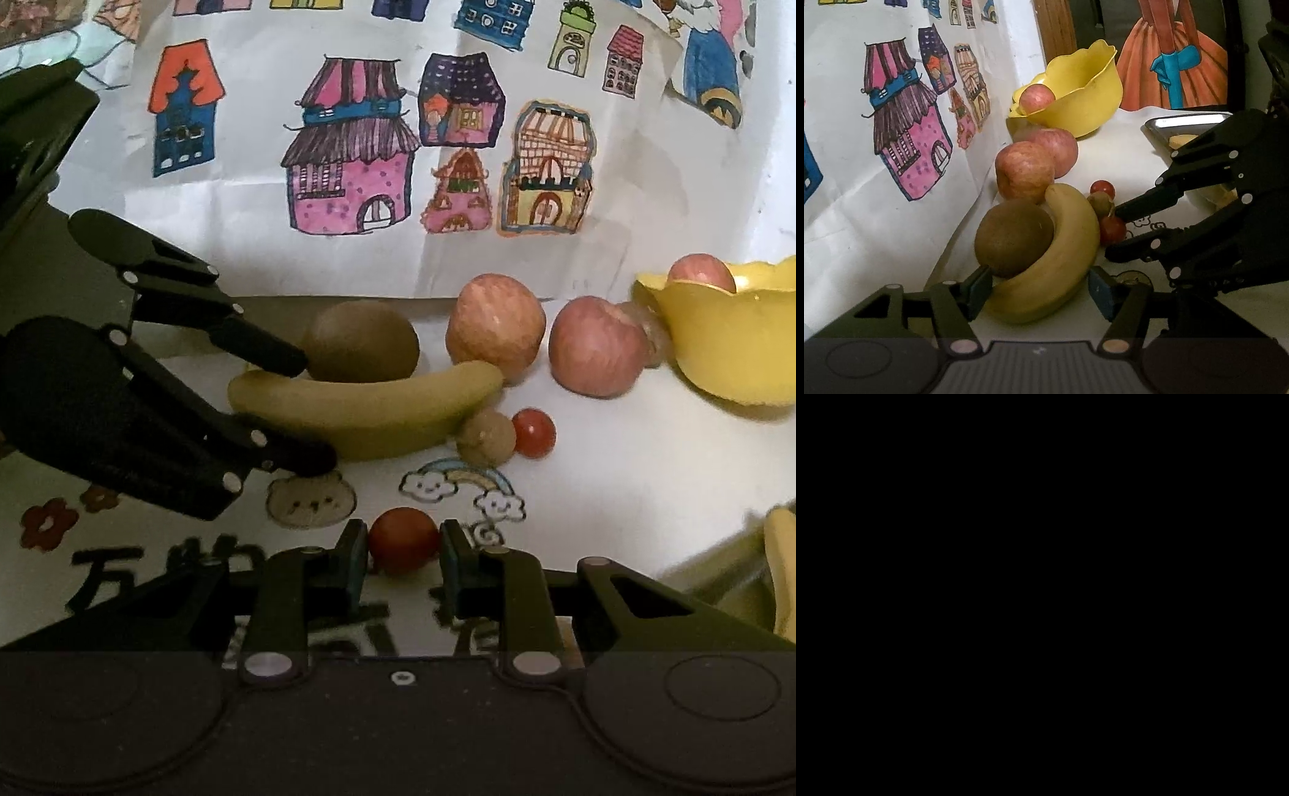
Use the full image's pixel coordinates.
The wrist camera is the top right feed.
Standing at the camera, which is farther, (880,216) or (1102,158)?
(1102,158)

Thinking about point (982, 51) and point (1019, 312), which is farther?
point (982, 51)

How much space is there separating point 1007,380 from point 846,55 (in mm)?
160

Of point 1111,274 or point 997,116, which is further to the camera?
point 997,116

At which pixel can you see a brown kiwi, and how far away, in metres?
(1013, 237), 0.172 metres

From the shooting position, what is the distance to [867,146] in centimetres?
11.6

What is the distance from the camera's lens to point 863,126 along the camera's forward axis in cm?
11.2

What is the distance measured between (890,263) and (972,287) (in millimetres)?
50

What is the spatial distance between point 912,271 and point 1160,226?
0.649 feet

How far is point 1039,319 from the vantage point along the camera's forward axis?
146 millimetres

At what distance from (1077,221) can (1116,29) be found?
0.77m

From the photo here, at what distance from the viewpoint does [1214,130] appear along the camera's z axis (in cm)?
15.9

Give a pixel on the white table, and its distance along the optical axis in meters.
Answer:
(1125, 162), 0.331 meters

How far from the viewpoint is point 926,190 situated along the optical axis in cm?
16.4

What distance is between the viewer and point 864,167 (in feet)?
0.37

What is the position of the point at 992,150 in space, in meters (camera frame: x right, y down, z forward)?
(-0.065, -0.057, 0.307)

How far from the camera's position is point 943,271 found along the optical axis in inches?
6.86

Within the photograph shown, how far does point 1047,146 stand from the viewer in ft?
0.96

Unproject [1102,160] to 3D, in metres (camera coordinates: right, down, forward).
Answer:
(0.076, -0.050, 0.345)
